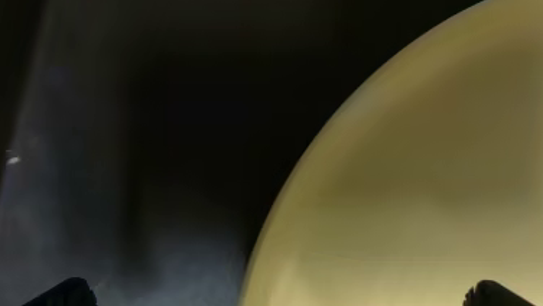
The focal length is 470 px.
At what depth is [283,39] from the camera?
0.374 ft

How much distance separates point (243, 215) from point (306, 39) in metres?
0.05

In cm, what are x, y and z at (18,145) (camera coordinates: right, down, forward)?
(-6.1, -0.2, 11.2)

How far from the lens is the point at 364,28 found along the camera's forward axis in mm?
115

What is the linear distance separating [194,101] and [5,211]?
53mm

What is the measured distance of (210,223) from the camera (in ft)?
0.39

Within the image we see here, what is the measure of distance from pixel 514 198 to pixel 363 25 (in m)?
0.06

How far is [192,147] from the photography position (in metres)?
0.12

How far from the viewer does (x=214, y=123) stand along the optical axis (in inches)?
4.53

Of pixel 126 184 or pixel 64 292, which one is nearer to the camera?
pixel 64 292

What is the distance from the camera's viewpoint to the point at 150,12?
0.11 m

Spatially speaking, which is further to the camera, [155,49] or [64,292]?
[155,49]

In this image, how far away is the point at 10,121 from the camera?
0.11 meters

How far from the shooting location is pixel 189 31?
0.368 feet

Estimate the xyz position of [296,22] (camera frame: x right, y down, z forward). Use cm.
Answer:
(0.6, -3.2, 11.4)

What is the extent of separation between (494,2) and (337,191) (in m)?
0.06

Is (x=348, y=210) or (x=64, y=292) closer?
(x=64, y=292)

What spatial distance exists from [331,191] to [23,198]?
2.96 inches

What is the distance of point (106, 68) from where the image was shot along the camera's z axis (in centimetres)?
11.2

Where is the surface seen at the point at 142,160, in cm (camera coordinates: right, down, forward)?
(-3.1, 0.2, 11.5)
